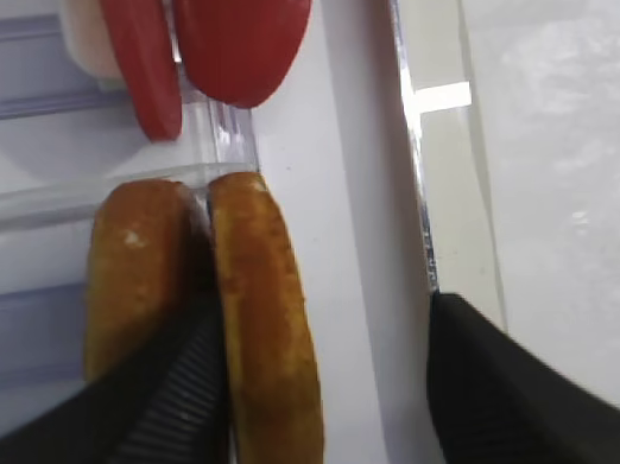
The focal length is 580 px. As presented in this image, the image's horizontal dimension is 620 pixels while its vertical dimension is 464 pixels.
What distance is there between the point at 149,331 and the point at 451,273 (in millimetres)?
136

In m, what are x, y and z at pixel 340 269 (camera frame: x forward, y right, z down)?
(0.227, 0.012, 0.015)

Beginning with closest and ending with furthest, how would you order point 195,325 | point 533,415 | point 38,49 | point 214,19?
point 533,415, point 195,325, point 214,19, point 38,49

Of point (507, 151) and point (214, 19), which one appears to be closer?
point (214, 19)

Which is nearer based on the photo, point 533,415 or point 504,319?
point 533,415

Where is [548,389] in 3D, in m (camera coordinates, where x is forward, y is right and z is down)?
(0.080, 0.032, 0.021)

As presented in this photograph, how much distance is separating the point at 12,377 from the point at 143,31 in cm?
14.2

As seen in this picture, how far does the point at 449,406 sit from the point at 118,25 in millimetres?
113

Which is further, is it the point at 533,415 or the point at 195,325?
the point at 195,325

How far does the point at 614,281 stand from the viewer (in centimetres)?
23.2

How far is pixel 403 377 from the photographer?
0.757 ft

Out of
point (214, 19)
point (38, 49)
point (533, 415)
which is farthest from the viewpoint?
point (38, 49)

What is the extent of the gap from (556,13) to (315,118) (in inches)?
4.09

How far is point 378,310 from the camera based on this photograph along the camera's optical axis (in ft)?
0.75

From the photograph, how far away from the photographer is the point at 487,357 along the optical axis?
90mm

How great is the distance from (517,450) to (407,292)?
156 mm

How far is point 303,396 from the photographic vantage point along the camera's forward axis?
119mm

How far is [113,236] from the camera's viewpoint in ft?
0.43

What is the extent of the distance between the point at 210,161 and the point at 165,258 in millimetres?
94

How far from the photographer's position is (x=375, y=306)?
0.750 ft

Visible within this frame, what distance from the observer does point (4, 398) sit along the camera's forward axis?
0.22 meters

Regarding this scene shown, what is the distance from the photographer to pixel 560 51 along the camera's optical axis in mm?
226

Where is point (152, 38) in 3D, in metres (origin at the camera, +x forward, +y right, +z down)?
(0.163, -0.044, -0.055)
